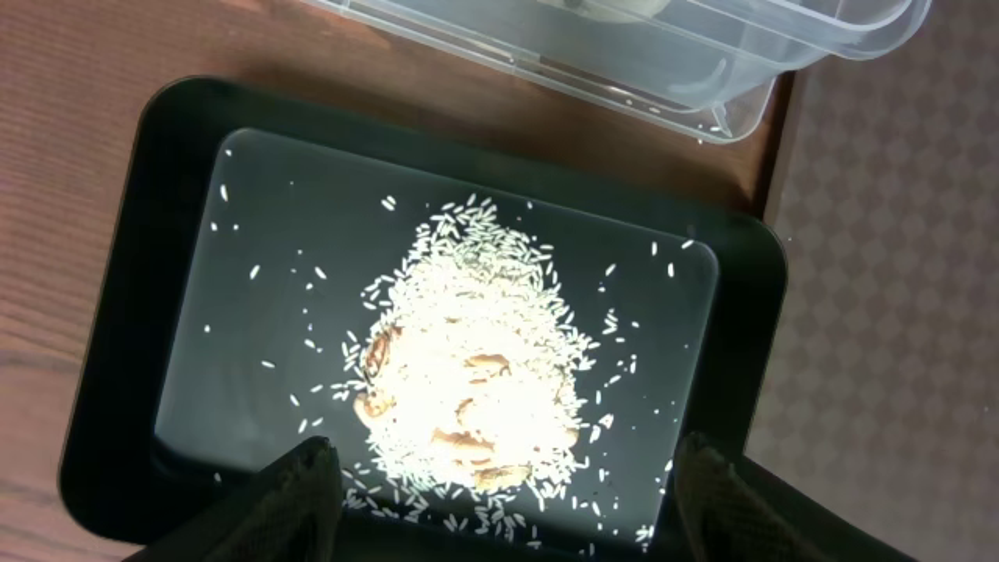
how far the black tray @ <309, 163> from gripper fingers
Answer in cm.
Answer:
18.8
